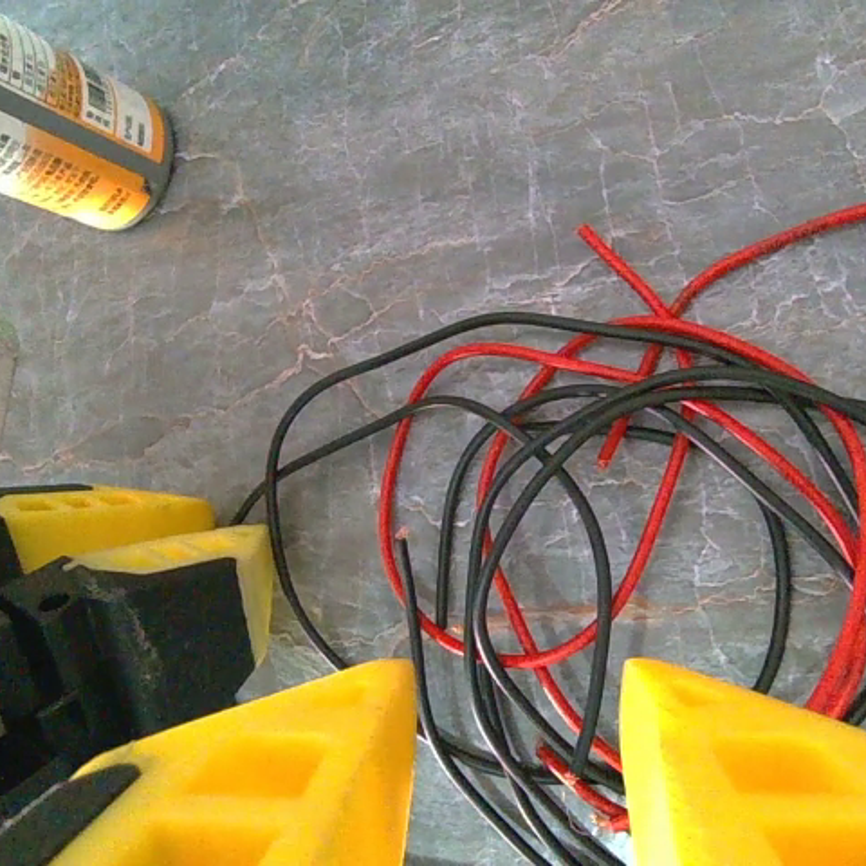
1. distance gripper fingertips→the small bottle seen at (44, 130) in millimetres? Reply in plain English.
The fingertips are 234 mm from the small bottle seen at (44, 130).
